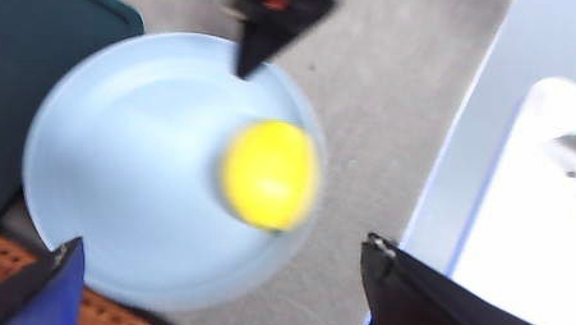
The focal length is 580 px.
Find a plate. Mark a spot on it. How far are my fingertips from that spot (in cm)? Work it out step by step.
Where the fingertips would meet: pixel (225, 255), depth ≈ 13.3 cm
Plate: pixel (127, 175), depth ≈ 46.6 cm
Forward = object depth - fingertip depth = 46.6 - 13.3 = 33.3 cm
Right of the fingertips ≈ -7.9 cm
Down from the fingertips ≈ 0.4 cm
Distance = sqrt(forward^2 + right^2 + down^2) = sqrt(33.3^2 + (-7.9)^2 + 0.4^2) = 34.2 cm
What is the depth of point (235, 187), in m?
0.424
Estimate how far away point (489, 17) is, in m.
0.540
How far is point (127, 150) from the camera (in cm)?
47.3
